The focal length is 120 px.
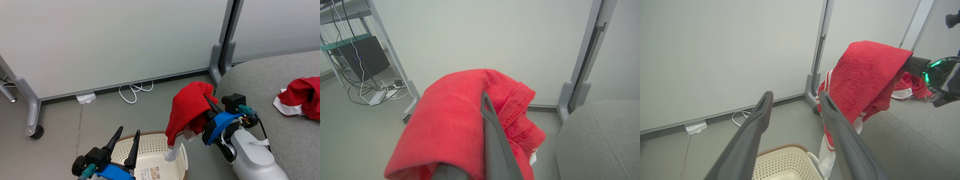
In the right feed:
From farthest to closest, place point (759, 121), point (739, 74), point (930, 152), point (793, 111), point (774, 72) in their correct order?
point (793, 111), point (774, 72), point (739, 74), point (930, 152), point (759, 121)

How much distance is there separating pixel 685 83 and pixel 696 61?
116 mm

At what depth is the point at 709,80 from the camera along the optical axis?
56.6 cm

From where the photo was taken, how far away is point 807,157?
1.432 ft

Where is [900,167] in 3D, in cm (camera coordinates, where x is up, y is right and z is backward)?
(-24.5, 30.5, -35.2)

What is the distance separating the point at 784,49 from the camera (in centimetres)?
69.0

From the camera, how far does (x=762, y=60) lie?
0.655 metres

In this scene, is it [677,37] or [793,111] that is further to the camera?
[793,111]

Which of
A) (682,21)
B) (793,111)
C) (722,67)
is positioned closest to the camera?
(682,21)

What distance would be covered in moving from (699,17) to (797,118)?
703mm

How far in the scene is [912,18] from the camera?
3.876 ft

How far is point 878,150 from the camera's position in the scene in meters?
0.411

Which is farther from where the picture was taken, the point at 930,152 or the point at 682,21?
the point at 682,21

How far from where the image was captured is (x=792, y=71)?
0.792 m

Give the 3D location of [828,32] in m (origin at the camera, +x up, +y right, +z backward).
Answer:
(0.347, 0.188, -0.791)

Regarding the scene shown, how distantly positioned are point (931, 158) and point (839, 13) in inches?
31.41

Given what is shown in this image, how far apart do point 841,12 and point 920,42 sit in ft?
3.456

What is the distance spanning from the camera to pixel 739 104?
27.82 inches

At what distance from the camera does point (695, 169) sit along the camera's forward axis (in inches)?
18.89

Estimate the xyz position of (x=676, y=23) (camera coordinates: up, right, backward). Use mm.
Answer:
(227, -454, -419)

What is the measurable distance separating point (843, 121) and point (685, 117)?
80.0 cm

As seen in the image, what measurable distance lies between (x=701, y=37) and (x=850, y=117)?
61.0cm

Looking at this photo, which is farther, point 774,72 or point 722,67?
point 774,72
